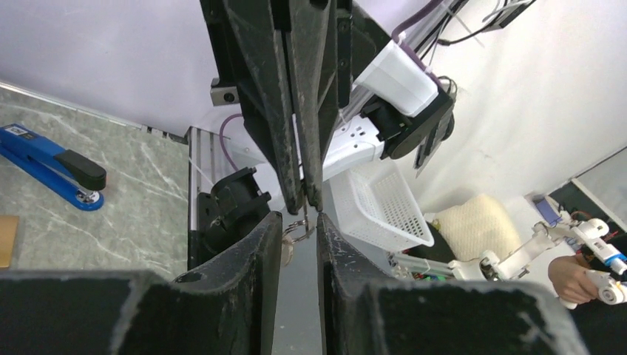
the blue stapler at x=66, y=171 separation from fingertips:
41.5 centimeters
